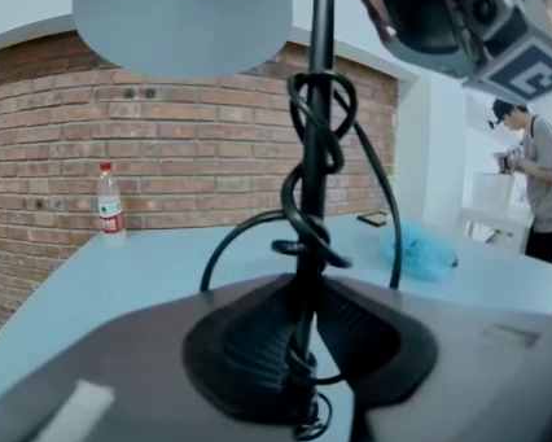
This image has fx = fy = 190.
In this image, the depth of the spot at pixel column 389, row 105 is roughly 72.7 centimetres.
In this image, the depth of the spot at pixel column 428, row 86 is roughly 56.1 centimetres.
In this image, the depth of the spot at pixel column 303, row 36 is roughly 44.9 centimetres.
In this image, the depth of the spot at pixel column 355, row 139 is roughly 72.9 centimetres.
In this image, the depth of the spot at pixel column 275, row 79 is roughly 56.5 centimetres.
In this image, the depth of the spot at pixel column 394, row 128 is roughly 77.8 centimetres.
